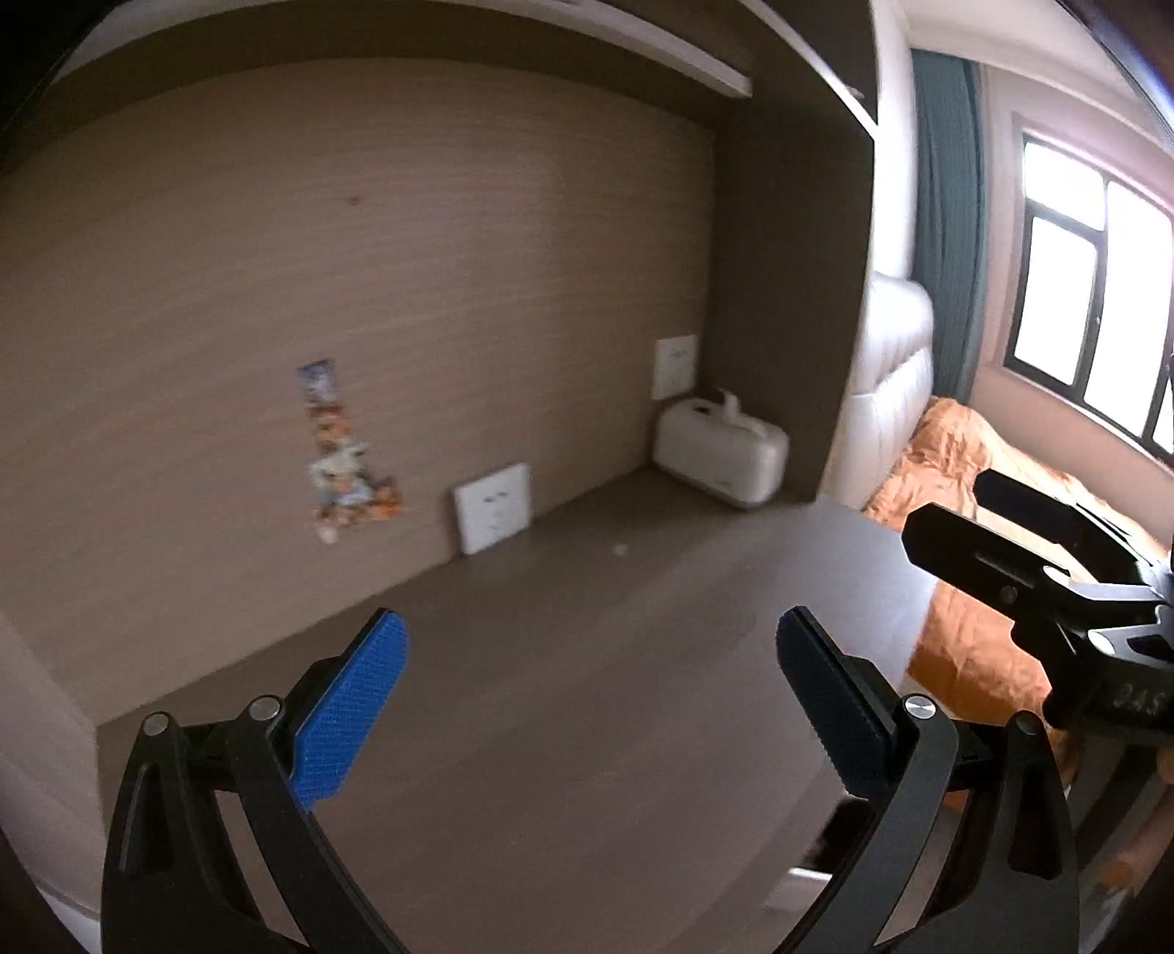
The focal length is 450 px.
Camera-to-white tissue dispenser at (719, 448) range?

551 millimeters

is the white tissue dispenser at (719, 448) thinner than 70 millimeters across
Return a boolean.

False

